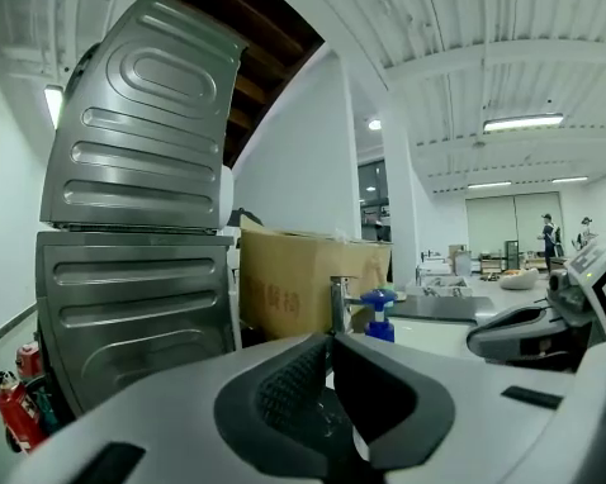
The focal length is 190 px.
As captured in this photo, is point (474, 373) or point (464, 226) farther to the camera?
point (464, 226)

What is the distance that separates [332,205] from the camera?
48.43 inches

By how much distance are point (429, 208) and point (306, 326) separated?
219.54 inches

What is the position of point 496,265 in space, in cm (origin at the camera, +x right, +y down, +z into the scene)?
(539.0, 71.0, 380.7)

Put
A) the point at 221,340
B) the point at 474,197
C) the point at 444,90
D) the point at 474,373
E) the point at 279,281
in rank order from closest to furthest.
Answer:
the point at 474,373
the point at 221,340
the point at 279,281
the point at 444,90
the point at 474,197

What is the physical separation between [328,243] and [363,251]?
16.4cm

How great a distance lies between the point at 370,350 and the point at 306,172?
1.403 metres

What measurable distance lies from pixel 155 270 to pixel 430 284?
5.573ft

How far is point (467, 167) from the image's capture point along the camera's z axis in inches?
129.30

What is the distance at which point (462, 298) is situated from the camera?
66.0 cm

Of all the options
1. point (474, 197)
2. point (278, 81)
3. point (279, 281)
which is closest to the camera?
point (279, 281)

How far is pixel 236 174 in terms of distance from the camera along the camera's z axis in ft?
6.515

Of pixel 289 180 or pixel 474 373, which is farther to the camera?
pixel 289 180

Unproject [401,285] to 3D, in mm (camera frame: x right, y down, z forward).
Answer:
(937, 430, 1672)

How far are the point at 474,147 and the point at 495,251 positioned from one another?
3740mm

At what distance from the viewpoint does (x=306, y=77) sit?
4.616ft

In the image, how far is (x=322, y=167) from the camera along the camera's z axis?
1277 mm

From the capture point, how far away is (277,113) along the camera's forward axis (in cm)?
161.4

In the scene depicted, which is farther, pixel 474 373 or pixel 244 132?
pixel 244 132

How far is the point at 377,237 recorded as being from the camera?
1748 millimetres

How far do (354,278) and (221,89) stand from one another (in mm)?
819

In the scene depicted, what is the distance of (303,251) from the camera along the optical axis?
0.630m

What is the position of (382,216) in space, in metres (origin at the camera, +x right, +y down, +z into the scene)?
(2.185, -0.723, 4.974)
